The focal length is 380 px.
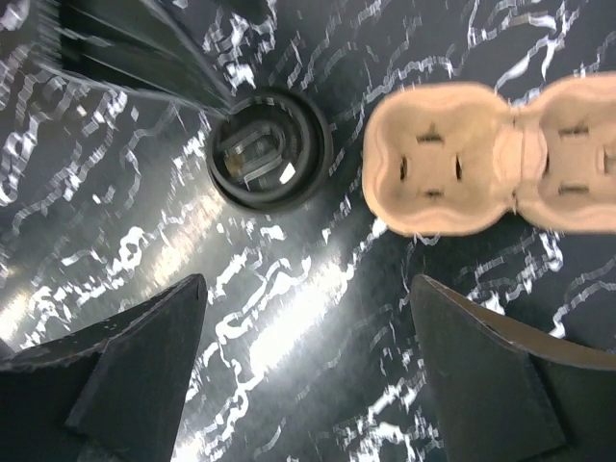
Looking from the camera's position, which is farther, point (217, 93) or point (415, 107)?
point (415, 107)

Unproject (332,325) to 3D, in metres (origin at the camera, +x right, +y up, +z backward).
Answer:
(0.020, -0.086, -0.356)

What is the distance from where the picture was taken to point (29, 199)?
396 millimetres

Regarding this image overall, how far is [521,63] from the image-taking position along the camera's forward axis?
0.318 metres

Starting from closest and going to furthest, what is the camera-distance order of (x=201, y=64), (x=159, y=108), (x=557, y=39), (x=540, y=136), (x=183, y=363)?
1. (x=183, y=363)
2. (x=201, y=64)
3. (x=540, y=136)
4. (x=557, y=39)
5. (x=159, y=108)

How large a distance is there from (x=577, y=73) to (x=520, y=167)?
5.17 inches

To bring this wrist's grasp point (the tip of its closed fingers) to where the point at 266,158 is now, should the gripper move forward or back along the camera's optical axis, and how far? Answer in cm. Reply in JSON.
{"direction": "forward", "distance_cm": 9.6}

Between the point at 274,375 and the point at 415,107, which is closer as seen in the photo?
the point at 415,107

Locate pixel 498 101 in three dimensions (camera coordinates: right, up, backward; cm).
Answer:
(13.0, 9.3, -26.1)

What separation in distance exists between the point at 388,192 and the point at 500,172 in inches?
3.12

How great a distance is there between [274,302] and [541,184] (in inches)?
9.68

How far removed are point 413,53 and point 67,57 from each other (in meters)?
0.271

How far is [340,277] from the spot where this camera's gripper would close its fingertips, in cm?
20.6

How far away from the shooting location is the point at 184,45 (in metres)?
0.165

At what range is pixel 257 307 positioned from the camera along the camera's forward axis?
36.6 cm

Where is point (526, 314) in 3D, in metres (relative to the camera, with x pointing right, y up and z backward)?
(0.189, -0.070, -0.330)

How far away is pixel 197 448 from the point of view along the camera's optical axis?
38.4 centimetres

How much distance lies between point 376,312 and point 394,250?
0.059m

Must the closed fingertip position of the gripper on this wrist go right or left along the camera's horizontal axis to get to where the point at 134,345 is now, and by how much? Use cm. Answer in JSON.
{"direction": "left", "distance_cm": 4.1}

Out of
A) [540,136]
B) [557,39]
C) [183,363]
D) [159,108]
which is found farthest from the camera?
[159,108]

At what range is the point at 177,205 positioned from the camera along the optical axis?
1.218 feet

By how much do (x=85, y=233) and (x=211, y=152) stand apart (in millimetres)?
225

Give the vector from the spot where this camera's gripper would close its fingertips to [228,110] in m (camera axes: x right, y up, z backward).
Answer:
(-0.041, 0.084, -0.045)

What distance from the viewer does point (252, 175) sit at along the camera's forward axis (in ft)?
0.811

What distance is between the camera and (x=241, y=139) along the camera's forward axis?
0.248 m

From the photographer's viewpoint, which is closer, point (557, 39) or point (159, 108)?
point (557, 39)

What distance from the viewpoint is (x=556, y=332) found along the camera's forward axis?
327 millimetres
